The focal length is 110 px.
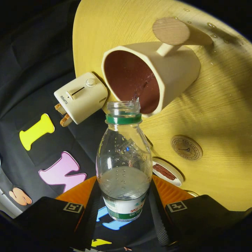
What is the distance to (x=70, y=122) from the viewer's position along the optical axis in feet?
1.38

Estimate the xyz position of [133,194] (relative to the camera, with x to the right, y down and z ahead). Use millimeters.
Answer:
(8, 77, 94)

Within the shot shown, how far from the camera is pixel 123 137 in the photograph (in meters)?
0.09

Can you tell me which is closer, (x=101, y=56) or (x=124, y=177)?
(x=124, y=177)

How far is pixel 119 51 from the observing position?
2.91 inches

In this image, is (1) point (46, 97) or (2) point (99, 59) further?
(1) point (46, 97)

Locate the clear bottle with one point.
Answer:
(123, 164)

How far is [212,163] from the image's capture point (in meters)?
0.20

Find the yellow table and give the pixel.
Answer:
(235, 140)

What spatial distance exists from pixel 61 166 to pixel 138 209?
2.050ft

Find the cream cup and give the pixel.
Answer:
(175, 71)

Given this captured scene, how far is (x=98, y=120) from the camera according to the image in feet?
2.20

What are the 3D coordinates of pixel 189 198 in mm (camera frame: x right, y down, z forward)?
(57, 74, 71)

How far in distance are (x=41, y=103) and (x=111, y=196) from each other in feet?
2.86

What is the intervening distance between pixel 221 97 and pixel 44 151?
81.7cm

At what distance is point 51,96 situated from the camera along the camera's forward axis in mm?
689

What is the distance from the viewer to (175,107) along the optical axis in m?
0.20

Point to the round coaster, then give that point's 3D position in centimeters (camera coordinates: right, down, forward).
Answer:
(186,147), at (15.0, 6.1, 25.1)

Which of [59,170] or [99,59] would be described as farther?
[59,170]

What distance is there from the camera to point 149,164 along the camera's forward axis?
101mm

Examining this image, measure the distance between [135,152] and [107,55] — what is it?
0.334ft
